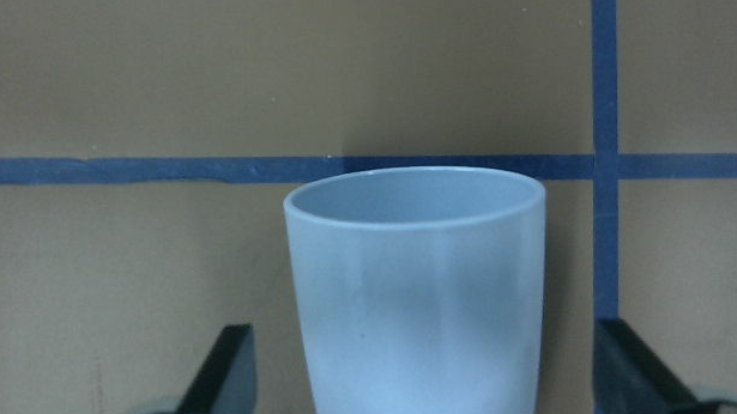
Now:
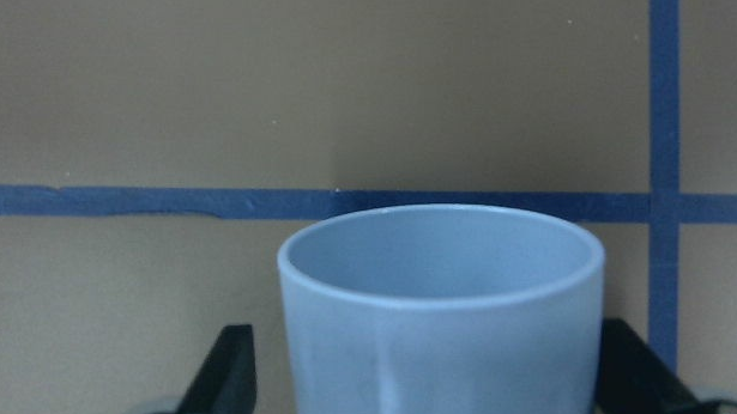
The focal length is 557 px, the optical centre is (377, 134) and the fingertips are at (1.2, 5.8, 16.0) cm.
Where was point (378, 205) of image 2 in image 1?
[364, 168]
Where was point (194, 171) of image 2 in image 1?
[205, 143]
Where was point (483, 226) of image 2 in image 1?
[452, 182]
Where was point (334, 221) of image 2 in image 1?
[327, 181]
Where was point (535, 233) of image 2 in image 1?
[494, 185]
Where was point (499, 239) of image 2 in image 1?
[466, 194]
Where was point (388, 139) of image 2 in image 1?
[372, 112]
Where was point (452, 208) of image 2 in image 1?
[426, 169]
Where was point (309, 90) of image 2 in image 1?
[304, 71]
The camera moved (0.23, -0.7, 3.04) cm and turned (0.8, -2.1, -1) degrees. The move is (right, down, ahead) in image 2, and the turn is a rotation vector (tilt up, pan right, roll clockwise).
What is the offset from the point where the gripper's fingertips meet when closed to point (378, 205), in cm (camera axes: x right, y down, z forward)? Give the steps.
Same point in image 1: (364, 168)
Lens distortion: small
Without the rotation = (364, 168) rotated by (-0.8, 2.1, 1) degrees = (384, 176)
Shift in y = 176 − 205 = -29 px
Pixels from centre = 176 − 134 = 42 px
Depth = (focal length × move down − pixels from centre × move ahead) / shift = (557 × (-0.7) − 42 × 3.04) / (-29) = (-389.9 − 127.68) / (-29) = -517.58 / (-29) = 17.8 cm
Right of the camera = (x − centre x) × depth / focal length = (378 − 377) × 17.8 / 557 = 0.0 cm
Down from the camera = (y − centre y) × depth / focal length = (205 − 134) × 17.8 / 557 = 2.3 cm
Offset = (right, down, depth) − fingertips = (0.0, 2.3, 17.8) − (1.2, 5.8, 16.0) = (-1.2, -3.5, 1.8) cm
Is that point where the fingertips would close? no
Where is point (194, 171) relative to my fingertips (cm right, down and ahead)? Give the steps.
Same point in image 1: (205, 143)
Lens distortion: small
Without the rotation = (205, 143) rotated by (-0.8, 2.1, 1) degrees = (227, 148)
Shift in x = 227 − 194 = 33 px
Pixels from centre = 227 − 377 = -150 px
Depth = (focal length × move right − pixels from centre × move ahead) / shift = (557 × 0.23 − (-150) × 3.04) / 33 = (128.11 − (-456)) / 33 = 584.11 / 33 = 17.7 cm
Right of the camera = (x − centre x) × depth / focal length = (194 − 377) × 17.7 / 557 = -5.8 cm
Down from the camera = (y − centre y) × depth / focal length = (171 − 134) × 17.7 / 557 = 1.2 cm
Offset = (right, down, depth) − fingertips = (-5.8, 1.2, 17.7) − (1.2, 5.8, 16.0) = (-7.0, -4.6, 1.7) cm
Is that point where the fingertips would close? no
